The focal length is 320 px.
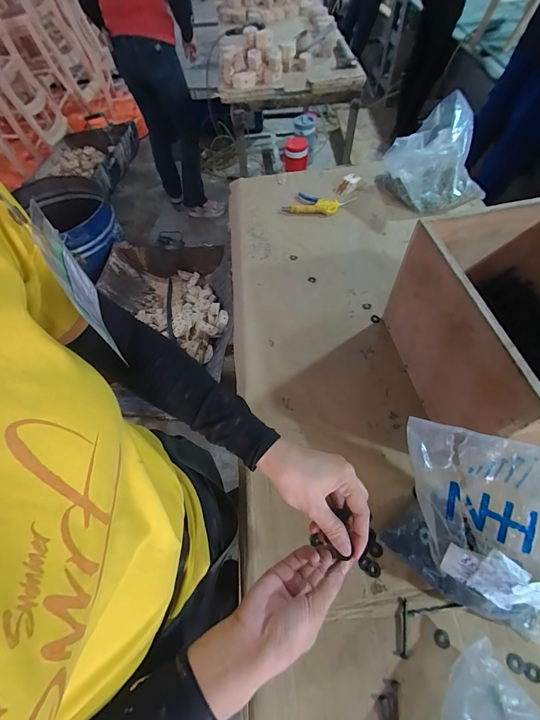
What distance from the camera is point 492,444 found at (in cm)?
39.3

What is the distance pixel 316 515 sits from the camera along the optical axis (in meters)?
0.326

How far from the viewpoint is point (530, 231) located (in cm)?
53.9

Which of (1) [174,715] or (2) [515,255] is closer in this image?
(1) [174,715]

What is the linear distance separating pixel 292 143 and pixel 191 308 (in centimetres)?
132.2

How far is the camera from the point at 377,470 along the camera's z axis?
52.8 cm

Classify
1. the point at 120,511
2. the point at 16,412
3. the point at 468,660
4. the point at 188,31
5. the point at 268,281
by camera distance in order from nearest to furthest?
the point at 16,412 → the point at 120,511 → the point at 468,660 → the point at 268,281 → the point at 188,31

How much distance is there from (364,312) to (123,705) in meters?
0.663

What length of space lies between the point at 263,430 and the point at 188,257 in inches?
63.17

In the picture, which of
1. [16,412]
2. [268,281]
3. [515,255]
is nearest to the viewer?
[16,412]

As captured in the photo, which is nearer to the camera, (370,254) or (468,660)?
(468,660)

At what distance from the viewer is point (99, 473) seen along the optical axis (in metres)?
0.197

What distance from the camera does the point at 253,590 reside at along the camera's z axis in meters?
0.322

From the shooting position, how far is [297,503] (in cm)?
32.3

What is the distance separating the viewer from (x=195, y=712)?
0.828ft

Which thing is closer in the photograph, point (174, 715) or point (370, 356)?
point (174, 715)

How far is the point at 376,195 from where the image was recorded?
895mm

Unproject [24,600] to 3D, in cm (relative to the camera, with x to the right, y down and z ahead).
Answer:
(-11.3, 11.1, 14.9)

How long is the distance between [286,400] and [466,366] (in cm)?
29.1

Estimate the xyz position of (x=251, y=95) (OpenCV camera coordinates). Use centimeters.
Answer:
(-7.6, -111.4, 136.1)

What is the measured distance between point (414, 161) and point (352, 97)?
2.632ft

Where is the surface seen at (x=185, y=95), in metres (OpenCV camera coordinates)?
(-0.487, -1.527, 1.863)

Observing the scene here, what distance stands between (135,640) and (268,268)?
0.694 metres
